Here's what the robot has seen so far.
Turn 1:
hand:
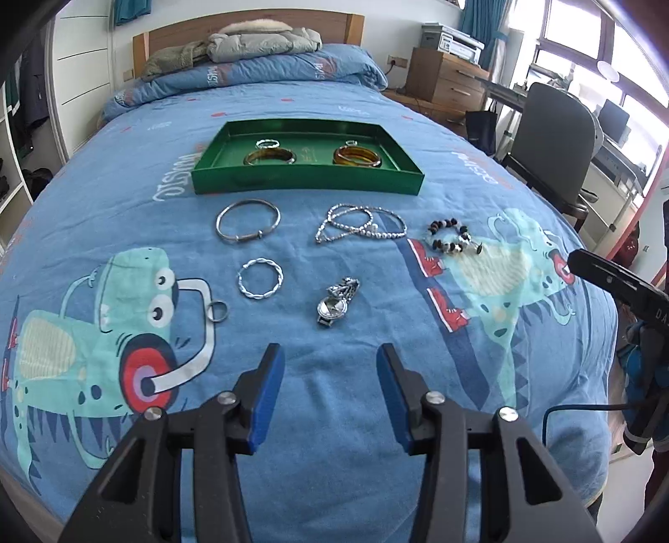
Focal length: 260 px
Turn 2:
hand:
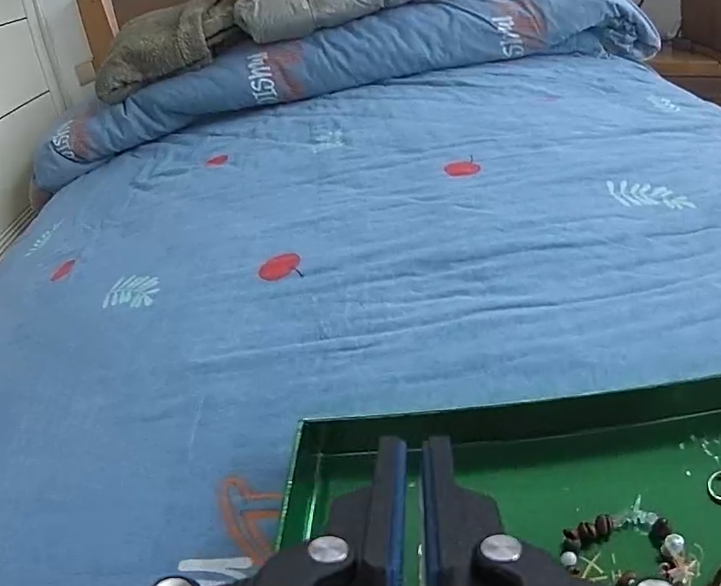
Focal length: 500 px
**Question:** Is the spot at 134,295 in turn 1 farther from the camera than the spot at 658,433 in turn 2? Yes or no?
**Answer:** No.

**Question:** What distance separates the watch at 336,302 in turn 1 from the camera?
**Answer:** 21.4 cm.

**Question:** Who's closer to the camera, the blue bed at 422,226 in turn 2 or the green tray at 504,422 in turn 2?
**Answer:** The green tray.

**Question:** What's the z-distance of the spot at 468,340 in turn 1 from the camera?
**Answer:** 20.5 cm.

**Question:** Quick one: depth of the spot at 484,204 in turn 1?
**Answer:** 35.2 cm.

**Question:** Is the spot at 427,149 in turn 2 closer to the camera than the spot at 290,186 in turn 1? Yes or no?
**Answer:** No.

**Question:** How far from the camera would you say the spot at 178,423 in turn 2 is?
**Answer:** 34.3 cm.

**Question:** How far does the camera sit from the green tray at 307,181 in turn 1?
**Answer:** 29.9 cm.

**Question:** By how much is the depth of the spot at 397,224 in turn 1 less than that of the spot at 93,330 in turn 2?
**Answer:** 20.0 cm.

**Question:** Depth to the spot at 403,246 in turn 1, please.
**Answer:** 26.1 cm.

